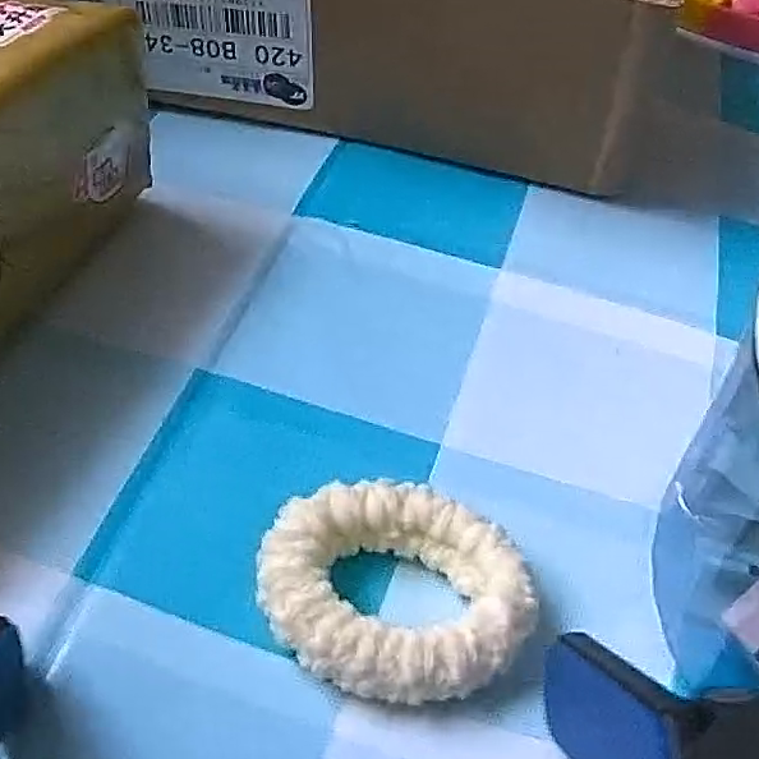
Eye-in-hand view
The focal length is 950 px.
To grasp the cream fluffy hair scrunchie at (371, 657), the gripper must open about 47 mm.
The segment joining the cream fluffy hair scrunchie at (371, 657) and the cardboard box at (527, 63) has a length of 151 mm.
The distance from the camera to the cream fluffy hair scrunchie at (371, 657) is 150 mm.
